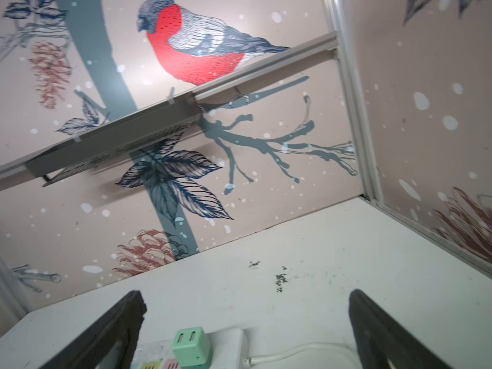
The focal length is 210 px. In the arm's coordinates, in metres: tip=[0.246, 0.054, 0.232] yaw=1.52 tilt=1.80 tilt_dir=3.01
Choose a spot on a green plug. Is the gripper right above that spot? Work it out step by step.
Green plug: pixel (192, 347)
Spot straight below the gripper: below the image
Error right in the image: about -0.123 m
Error up in the image: about 0.134 m
Image right, in the arm's axes = (cos(yaw), sin(yaw)) = (cos(1.52), sin(1.52)) = (0.051, 0.999)
Image up, in the arm's axes = (-sin(yaw), cos(yaw)) = (-0.999, 0.051)
Move = error right * image right + error up * image up = -0.123 * (0.051, 0.999) + 0.134 * (-0.999, 0.051) = (-0.140, -0.116) m
New position = tip + move = (0.246, 0.054) + (-0.140, -0.116) = (0.106, -0.062) m
Length of the move = sqrt((-0.140)^2 + (-0.116)^2) = 0.182 m
Lined up (within 0.02 m)? 0.182 >= 0.02, so no
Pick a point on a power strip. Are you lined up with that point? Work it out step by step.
Power strip: pixel (152, 356)
Spot straight below the gripper: below the image
Error right in the image: about -0.219 m
Error up in the image: about 0.180 m
Image right, in the arm's axes = (cos(yaw), sin(yaw)) = (cos(1.52), sin(1.52)) = (0.051, 0.999)
Image up, in the arm's axes = (-sin(yaw), cos(yaw)) = (-0.999, 0.051)
Move = error right * image right + error up * image up = -0.219 * (0.051, 0.999) + 0.180 * (-0.999, 0.051) = (-0.191, -0.210) m
New position = tip + move = (0.246, 0.054) + (-0.191, -0.210) = (0.055, -0.156) m
Length of the move = sqrt((-0.191)^2 + (-0.210)^2) = 0.284 m
Lined up (within 0.02 m)? 0.284 >= 0.02, so no
